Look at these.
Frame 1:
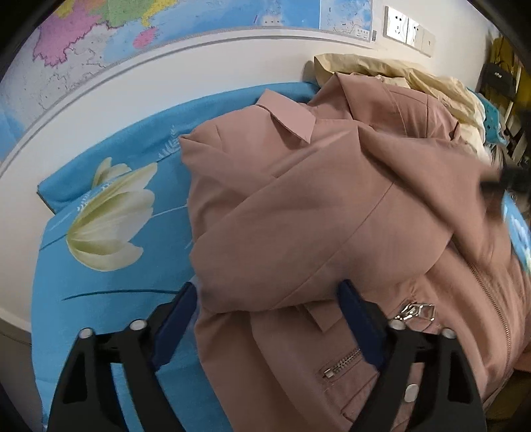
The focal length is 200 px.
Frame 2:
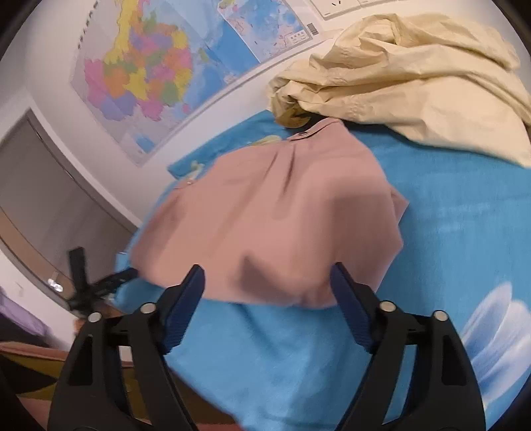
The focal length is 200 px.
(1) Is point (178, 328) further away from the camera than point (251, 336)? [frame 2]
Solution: No
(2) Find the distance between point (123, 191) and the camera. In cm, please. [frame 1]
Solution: Around 22.4 cm.
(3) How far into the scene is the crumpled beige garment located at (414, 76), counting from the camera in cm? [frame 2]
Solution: 12.4 cm from the camera.
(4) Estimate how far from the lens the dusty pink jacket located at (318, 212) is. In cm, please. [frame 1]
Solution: About 11.7 cm.
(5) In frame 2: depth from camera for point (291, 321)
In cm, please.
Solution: Around 16.3 cm.
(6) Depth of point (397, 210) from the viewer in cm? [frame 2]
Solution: Close to 15.2 cm.
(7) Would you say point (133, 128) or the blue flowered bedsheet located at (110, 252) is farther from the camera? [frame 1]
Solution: My answer is point (133, 128).
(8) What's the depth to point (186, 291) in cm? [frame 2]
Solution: Around 8.4 cm.
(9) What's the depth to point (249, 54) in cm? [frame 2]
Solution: About 34.2 cm from the camera.
